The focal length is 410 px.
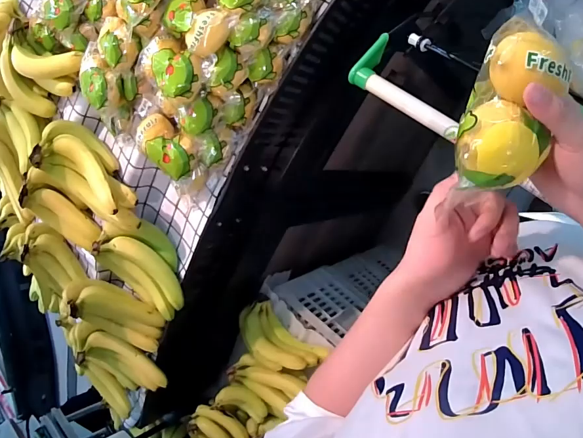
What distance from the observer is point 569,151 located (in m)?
0.233

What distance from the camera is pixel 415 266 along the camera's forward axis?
1.097 feet

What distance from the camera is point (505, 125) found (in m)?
0.231

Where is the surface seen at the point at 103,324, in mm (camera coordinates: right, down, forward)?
(-447, 240, 833)

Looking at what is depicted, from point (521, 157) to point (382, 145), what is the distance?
2.390ft

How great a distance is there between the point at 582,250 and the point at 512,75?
211 millimetres

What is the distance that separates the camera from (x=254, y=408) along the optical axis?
929mm

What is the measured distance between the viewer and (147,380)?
2.796 feet

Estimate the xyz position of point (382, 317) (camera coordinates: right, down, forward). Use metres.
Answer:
(0.081, 0.093, 0.365)

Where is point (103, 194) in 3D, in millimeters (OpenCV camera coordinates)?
(-347, -31, 673)

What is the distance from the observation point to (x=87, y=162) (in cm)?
68.9

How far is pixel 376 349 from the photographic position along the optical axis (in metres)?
0.368

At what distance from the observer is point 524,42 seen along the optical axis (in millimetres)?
215

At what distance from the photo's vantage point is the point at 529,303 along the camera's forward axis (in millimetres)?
286
